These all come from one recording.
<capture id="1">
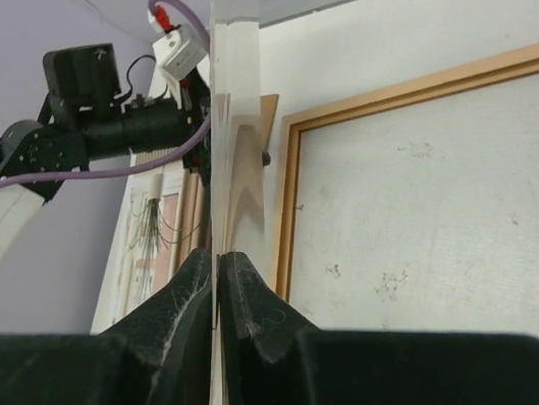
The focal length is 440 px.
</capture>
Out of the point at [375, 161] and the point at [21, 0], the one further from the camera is the point at [21, 0].
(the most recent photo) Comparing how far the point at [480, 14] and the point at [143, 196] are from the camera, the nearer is the point at [480, 14].
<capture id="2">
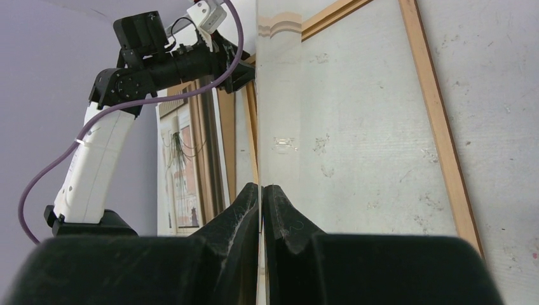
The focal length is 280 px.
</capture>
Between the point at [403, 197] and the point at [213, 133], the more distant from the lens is the point at [213, 133].
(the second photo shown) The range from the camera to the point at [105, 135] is 413 millimeters.
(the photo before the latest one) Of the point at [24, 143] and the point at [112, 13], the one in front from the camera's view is the point at [24, 143].
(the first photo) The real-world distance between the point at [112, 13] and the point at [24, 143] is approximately 520 millimeters.
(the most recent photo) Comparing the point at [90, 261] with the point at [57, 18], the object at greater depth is the point at [57, 18].
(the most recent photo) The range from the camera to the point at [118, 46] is 823 millimeters.
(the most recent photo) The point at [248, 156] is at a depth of 584 millimeters.
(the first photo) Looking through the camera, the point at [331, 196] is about 545 millimeters away.
